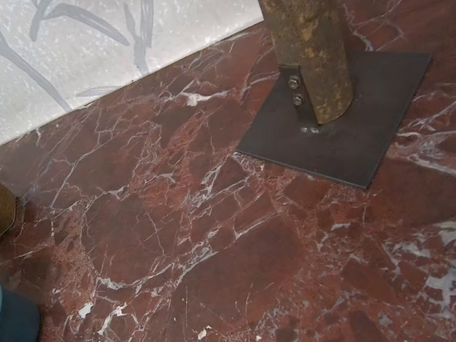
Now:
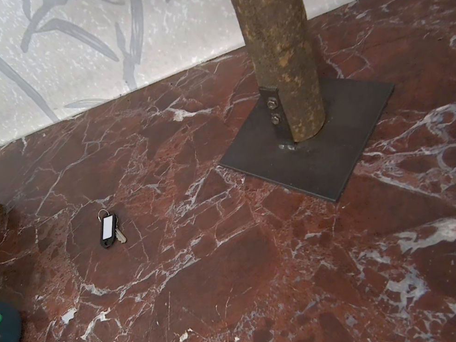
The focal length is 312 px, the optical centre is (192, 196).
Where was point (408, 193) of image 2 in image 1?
[451, 178]
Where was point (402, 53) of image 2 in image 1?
[441, 19]
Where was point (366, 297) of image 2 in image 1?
[402, 295]
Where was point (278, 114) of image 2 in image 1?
[300, 94]
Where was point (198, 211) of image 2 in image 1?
[215, 201]
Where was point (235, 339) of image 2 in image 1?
[257, 338]
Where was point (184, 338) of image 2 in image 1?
[202, 335]
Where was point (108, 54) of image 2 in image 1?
[117, 38]
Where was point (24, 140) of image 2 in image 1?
[38, 131]
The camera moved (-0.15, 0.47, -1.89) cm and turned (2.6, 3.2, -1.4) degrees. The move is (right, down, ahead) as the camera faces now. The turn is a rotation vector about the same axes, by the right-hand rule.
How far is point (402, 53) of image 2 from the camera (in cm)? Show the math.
In image 1: (441, 19)
Lens distortion: small, but non-square pixels can throw off triangulation
Estimated depth: about 34.8 cm
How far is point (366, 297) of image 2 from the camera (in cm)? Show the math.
In image 1: (402, 295)
Lens distortion: small, but non-square pixels can throw off triangulation
Estimated depth: about 24.7 cm
